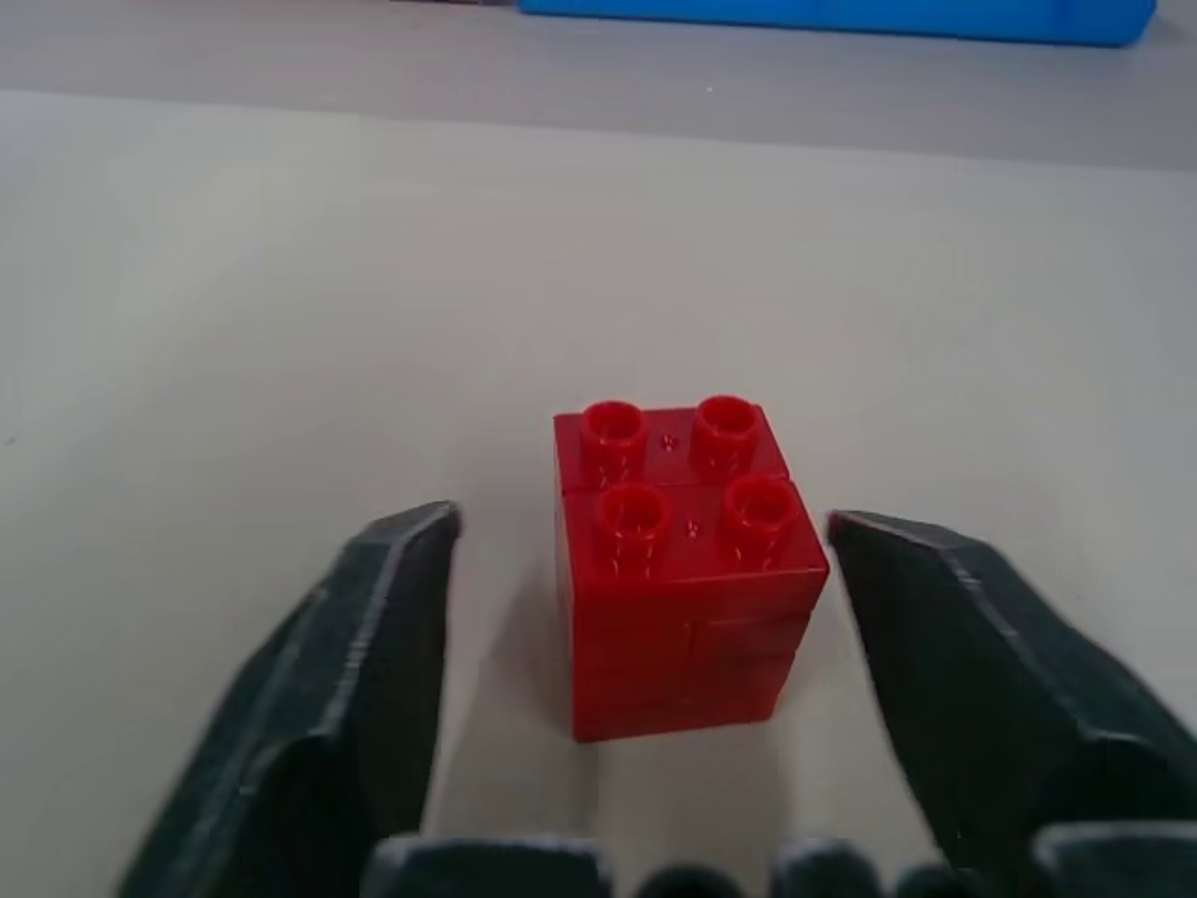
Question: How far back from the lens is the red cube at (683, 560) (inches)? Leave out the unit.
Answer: 3.4

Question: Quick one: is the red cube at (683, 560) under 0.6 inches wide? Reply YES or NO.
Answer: NO

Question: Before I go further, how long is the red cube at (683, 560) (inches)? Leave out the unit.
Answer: 1.9

